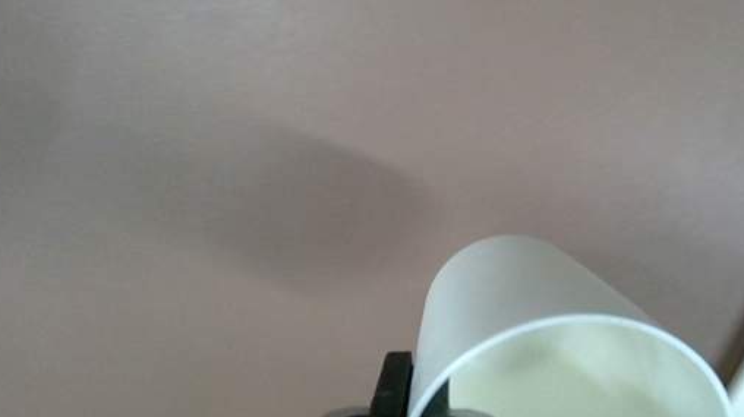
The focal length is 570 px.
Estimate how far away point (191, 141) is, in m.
0.285
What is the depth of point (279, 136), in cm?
28.6
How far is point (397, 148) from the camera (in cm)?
28.9
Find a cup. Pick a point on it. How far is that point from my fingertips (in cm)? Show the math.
Where the fingertips would meet: pixel (415, 406), depth ≈ 16.4 cm
Cup: pixel (539, 347), depth ≈ 21.1 cm
Ahead = object depth − fingertip depth = 21.1 − 16.4 = 4.7 cm
Right of the fingertips ≈ 4.3 cm
Down from the fingertips ≈ -0.4 cm
Straight-line distance = √(ahead² + right² + down²) = √(4.7² + 4.3² + (-0.4)²) = 6.4 cm
